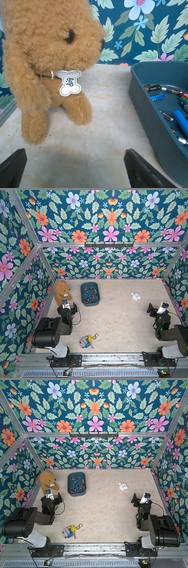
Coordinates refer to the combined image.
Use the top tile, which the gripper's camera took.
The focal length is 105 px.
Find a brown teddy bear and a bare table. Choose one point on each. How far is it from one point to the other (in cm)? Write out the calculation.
Brown teddy bear: at (45, 49), depth ≈ 12.7 cm
Bare table: at (102, 105), depth ≈ 25.9 cm
Offset across the image ≈ 12.6 cm
Depth offset = 25.9 − 12.7 = 13.2 cm
Straight-line distance = √(offset across the image² + depth offset²) = √(12.6² + 13.2²) = 18.2 cm
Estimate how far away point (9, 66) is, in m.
0.116
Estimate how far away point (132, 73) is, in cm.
24.8
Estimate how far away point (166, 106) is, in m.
0.249
